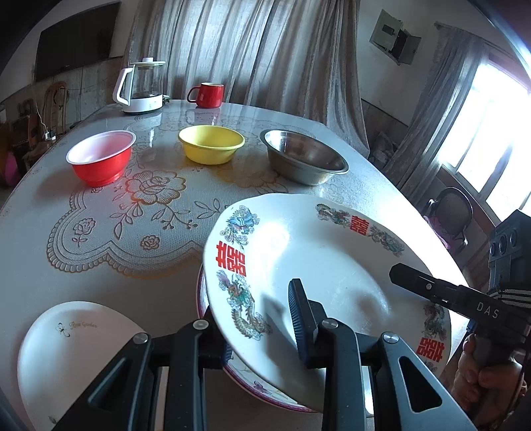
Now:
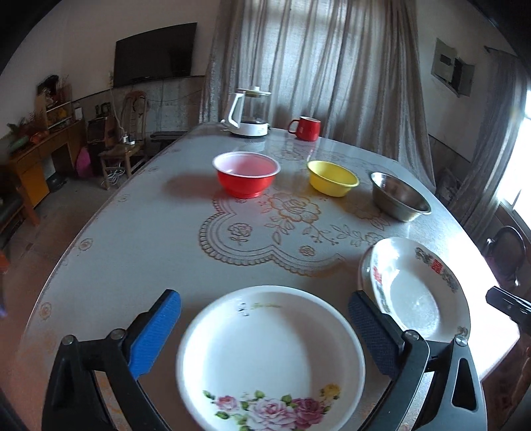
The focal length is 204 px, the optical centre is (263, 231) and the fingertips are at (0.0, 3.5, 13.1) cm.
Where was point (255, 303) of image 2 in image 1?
[70, 322]
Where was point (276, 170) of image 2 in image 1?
[129, 145]
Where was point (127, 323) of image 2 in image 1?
out of view
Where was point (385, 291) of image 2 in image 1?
[250, 282]
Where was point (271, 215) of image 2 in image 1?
[121, 202]
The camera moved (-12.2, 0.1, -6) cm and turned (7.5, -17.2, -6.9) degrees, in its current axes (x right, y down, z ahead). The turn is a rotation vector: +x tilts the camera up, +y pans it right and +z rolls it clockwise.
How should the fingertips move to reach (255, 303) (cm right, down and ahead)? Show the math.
In image 1: (70, 322)
Lens distortion: too large to triangulate
Estimated depth ≈ 18.8 cm
Right of the camera ≈ -0.8 cm
Down from the camera ≈ 6.9 cm
Offset = (right, down, depth) − fingertips = (-0.8, 6.9, 18.8) − (0.0, 3.5, 13.1) = (-0.8, 3.4, 5.7) cm
Would closing now pinch that exact spot? no
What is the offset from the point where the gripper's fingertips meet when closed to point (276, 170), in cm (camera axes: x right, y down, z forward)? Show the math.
In image 1: (129, 145)
Lens distortion: too large to triangulate
Estimated depth ≈ 33.7 cm
Right of the camera ≈ 2.2 cm
Down from the camera ≈ -10.3 cm
Offset = (right, down, depth) − fingertips = (2.2, -10.3, 33.7) − (0.0, 3.5, 13.1) = (2.2, -13.8, 20.6) cm
Would closing now pinch that exact spot? no
